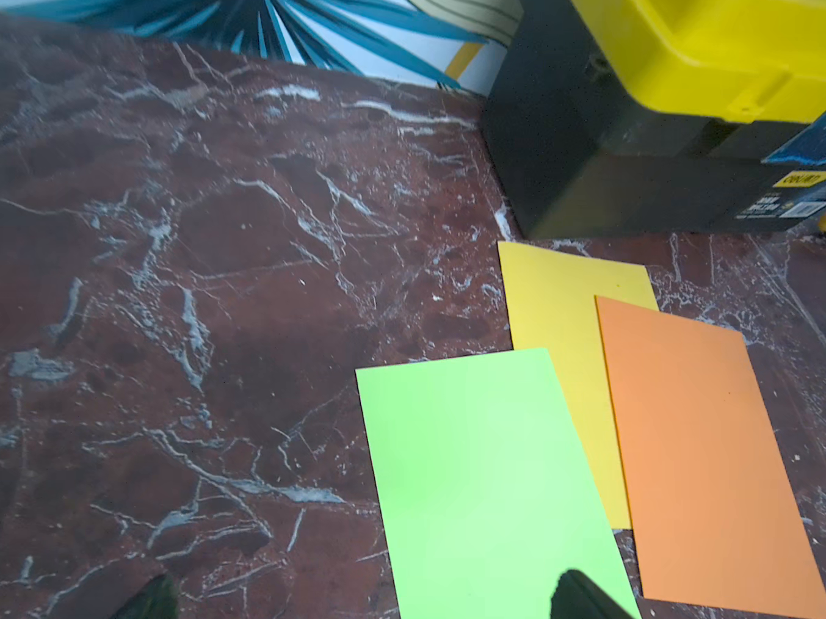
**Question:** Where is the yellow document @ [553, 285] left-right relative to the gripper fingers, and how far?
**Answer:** Something like 15.4 centimeters right.

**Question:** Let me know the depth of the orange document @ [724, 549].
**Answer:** Around 27.9 centimeters.

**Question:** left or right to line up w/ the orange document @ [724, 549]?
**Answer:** From what I can see, right.

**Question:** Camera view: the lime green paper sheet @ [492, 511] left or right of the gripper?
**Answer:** Right, that's it.

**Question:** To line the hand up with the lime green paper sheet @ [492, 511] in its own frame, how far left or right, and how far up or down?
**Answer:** The gripper should go 7.8 centimeters right and 10.8 centimeters down.

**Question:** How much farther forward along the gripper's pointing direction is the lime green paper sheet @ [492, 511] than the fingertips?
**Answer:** Around 12.5 centimeters to go.

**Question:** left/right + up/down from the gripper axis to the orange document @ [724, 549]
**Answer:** To line the gripper up with the orange document @ [724, 549] in its own frame, it should move 24.4 centimeters right and 14.8 centimeters down.

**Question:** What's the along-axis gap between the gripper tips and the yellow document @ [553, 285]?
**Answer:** Roughly 26.5 centimeters ahead of the tips.

